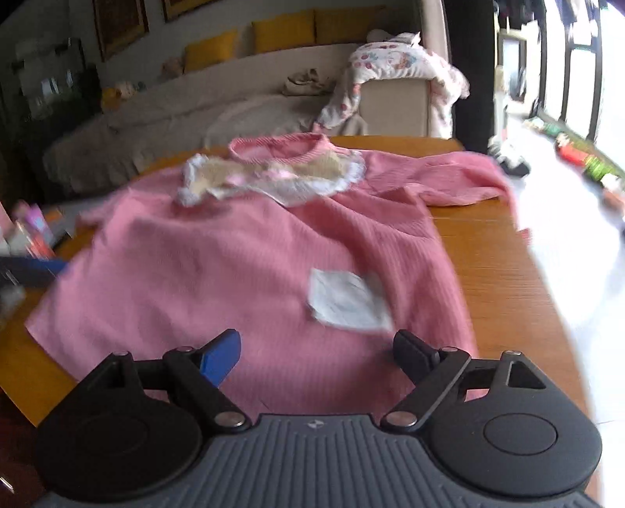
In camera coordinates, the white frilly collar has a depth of 312 mm.
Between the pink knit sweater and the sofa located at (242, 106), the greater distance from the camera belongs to the sofa.
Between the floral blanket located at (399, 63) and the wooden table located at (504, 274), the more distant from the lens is the floral blanket.
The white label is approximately 50 mm in width.
